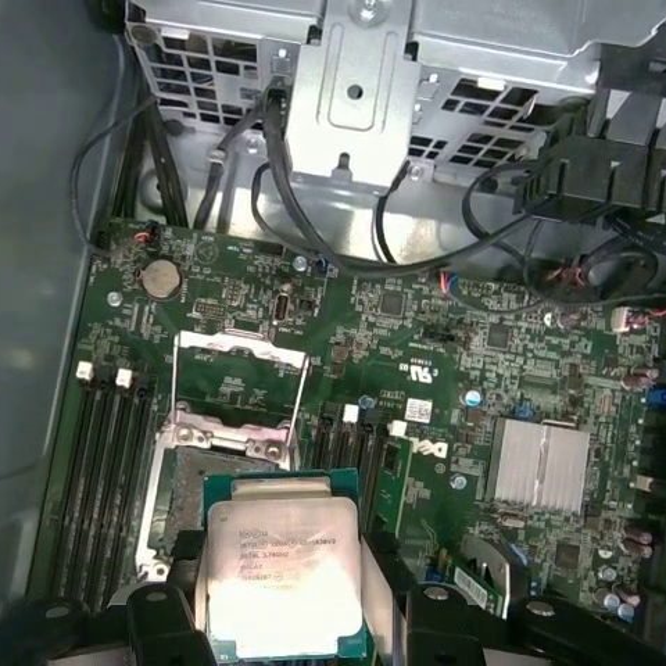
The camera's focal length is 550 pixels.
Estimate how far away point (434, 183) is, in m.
0.311
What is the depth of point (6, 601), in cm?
27.7
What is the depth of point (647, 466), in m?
0.282
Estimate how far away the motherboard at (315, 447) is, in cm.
28.7
